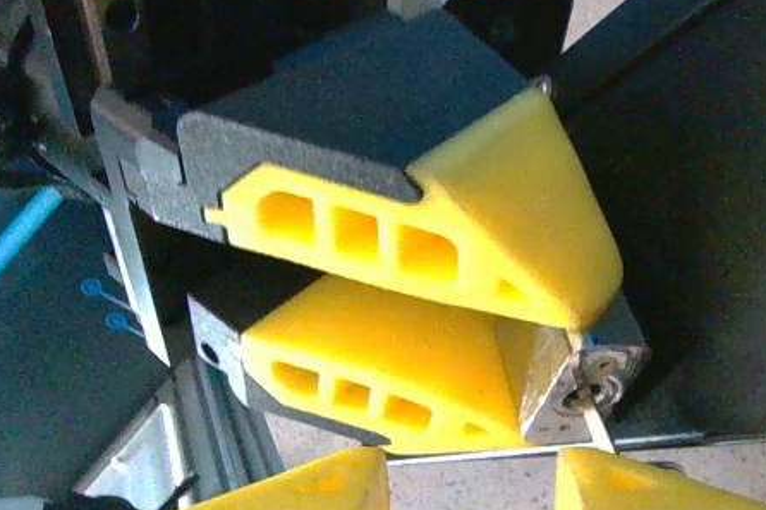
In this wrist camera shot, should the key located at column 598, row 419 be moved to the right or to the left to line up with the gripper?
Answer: Left.
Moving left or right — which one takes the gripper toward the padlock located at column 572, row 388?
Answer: Right.
